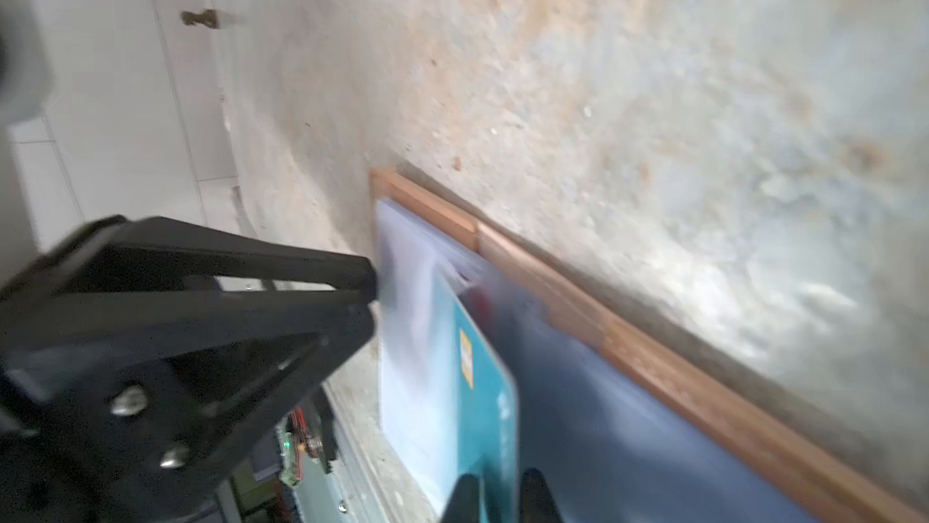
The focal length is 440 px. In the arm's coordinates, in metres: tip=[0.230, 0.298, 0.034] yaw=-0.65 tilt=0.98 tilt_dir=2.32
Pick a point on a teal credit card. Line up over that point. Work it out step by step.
Teal credit card: pixel (485, 383)
Going straight down, the gripper lands at: (497, 492)
Error right in the image ≈ -0.013 m
Error up in the image ≈ 0.015 m
Image right, in the arm's axes = (cos(yaw), sin(yaw)) = (cos(-0.65), sin(-0.65)) = (0.796, -0.605)
Image up, in the arm's axes = (-sin(yaw), cos(yaw)) = (0.605, 0.796)
Move = error right × image right + error up × image up = -0.013 × (0.796, -0.605) + 0.015 × (0.605, 0.796) = (-0.001, 0.020) m
Target = tip + move = (0.230, 0.298) + (-0.001, 0.020) = (0.229, 0.318) m
Length of the move = √((-0.001)² + 0.020²) = 0.02002 m
Already lined up (within 0.02 m)? 0.02002 ≥ 0.02, so no
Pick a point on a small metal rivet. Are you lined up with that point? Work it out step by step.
Small metal rivet: pixel (129, 402)
Going straight down, the gripper lands at: (497, 492)
Error right in the image ≈ -0.073 m
Error up in the image ≈ 0.005 m
Image right, in the arm's axes = (cos(yaw), sin(yaw)) = (cos(-0.65), sin(-0.65)) = (0.796, -0.605)
Image up, in the arm's axes = (-sin(yaw), cos(yaw)) = (0.605, 0.796)
Move = error right × image right + error up × image up = -0.073 × (0.796, -0.605) + 0.005 × (0.605, 0.796) = (-0.055, 0.048) m
Target = tip + move = (0.230, 0.298) + (-0.055, 0.048) = (0.175, 0.346) m
Length of the move = √((-0.055)² + 0.048²) = 0.073 m
Lined up (within 0.02 m)? 0.073 ≥ 0.02, so no
